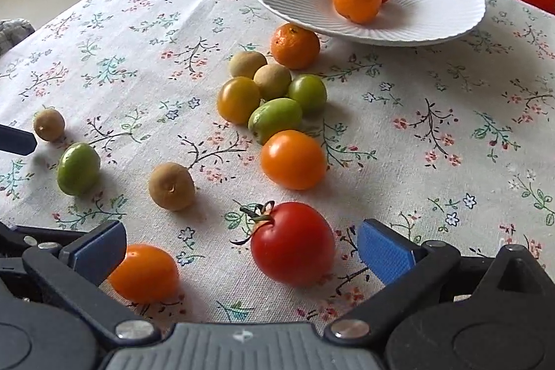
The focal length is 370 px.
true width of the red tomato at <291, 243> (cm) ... 3.8
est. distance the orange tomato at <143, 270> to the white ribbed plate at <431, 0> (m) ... 0.319
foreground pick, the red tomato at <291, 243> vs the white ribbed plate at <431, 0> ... red tomato
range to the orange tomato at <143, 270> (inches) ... 6.2
